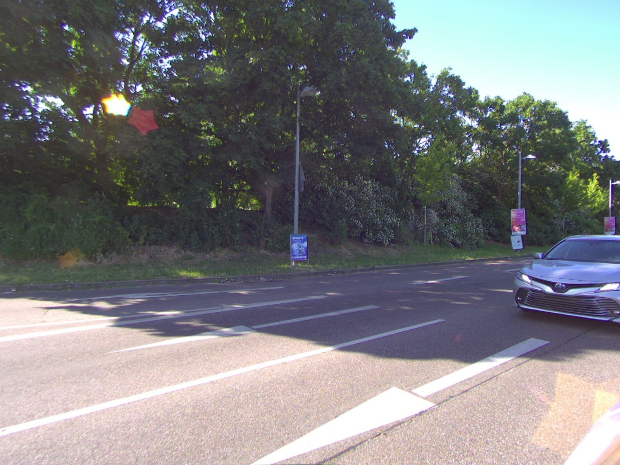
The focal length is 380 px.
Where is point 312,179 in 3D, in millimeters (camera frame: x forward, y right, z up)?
(19461, 140, 2583)

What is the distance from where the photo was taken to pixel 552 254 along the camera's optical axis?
301 inches

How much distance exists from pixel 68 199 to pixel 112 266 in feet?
13.8

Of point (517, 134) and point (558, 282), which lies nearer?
point (558, 282)

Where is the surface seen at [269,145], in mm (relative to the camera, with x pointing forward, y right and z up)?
(13308, -1418, 2913)

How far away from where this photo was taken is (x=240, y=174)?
1686 centimetres

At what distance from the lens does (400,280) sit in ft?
37.6

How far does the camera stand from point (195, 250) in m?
14.2

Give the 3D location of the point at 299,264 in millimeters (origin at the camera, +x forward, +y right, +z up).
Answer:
(14276, -405, -1130)

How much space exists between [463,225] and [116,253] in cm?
2332

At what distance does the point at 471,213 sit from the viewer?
29.0 m

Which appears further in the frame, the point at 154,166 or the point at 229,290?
the point at 154,166

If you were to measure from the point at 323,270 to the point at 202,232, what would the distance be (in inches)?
198

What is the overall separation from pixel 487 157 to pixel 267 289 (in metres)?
31.4

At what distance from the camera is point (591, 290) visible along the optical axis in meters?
6.02

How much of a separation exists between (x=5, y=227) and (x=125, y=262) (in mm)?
3604

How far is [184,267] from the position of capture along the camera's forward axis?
39.8ft

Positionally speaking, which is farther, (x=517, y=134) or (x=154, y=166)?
(x=517, y=134)

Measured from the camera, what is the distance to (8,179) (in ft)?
50.2

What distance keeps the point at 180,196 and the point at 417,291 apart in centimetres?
835

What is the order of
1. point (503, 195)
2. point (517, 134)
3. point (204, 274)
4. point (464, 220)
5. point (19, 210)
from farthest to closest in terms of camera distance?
1. point (503, 195)
2. point (517, 134)
3. point (464, 220)
4. point (19, 210)
5. point (204, 274)

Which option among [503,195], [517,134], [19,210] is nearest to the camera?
[19,210]

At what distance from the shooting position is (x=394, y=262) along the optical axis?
15.8 meters
